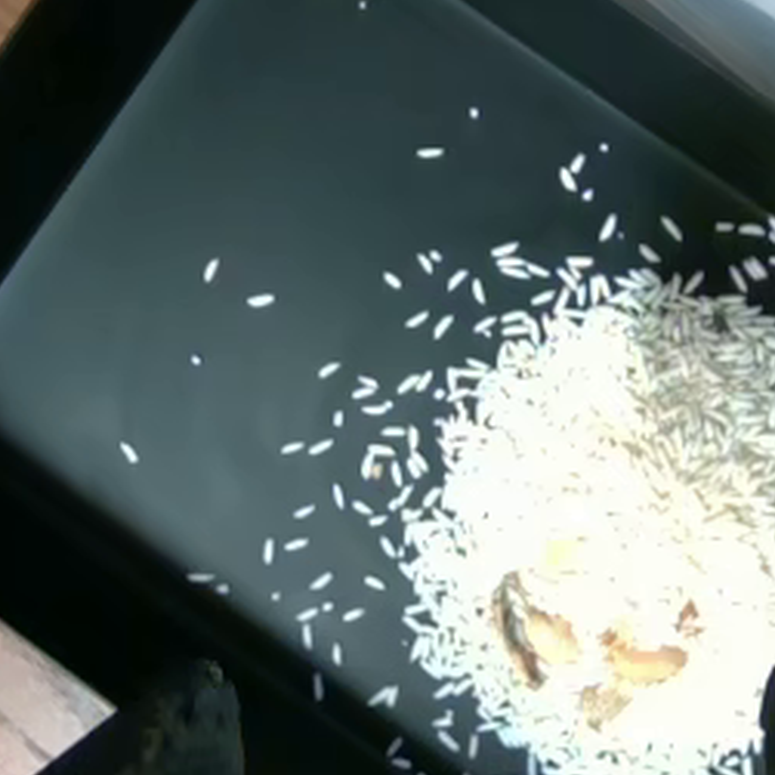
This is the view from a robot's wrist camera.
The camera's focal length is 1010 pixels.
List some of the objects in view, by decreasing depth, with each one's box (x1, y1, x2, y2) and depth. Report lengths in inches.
- brown nut piece: [580, 685, 630, 729], 9.6 in
- brown nut piece: [494, 574, 580, 685], 9.6 in
- brown nut piece: [605, 636, 689, 685], 9.5 in

